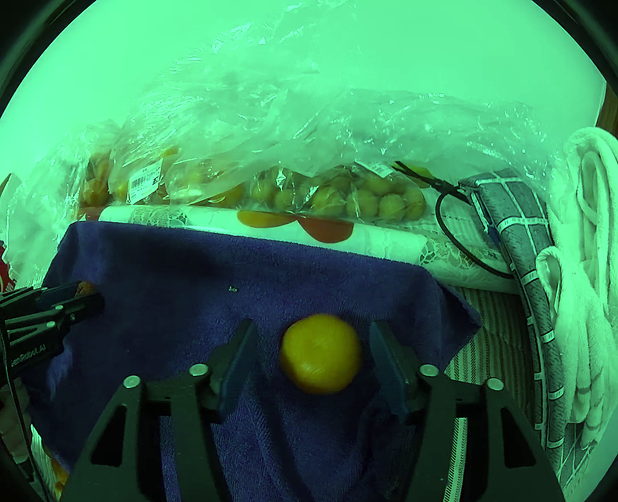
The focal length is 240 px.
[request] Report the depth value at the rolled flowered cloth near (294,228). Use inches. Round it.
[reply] Close to 6 in.
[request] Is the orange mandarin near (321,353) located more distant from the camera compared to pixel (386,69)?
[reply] No
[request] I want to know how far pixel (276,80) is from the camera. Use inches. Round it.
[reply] It's 6 in away.
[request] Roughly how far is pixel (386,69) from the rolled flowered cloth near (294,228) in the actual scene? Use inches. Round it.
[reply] Roughly 6 in.
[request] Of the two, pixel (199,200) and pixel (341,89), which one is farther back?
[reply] Pixel (199,200), I'd say.
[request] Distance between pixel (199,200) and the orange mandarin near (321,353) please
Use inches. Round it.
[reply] Estimated: 6 in.
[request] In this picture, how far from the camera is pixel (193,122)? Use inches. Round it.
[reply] Pixel (193,122) sits about 7 in away.
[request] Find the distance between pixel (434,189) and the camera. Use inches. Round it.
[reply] 8 in.
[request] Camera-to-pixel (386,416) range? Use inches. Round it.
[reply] It's roughly 4 in from the lens.
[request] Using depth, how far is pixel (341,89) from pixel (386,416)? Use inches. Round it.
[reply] Close to 8 in.
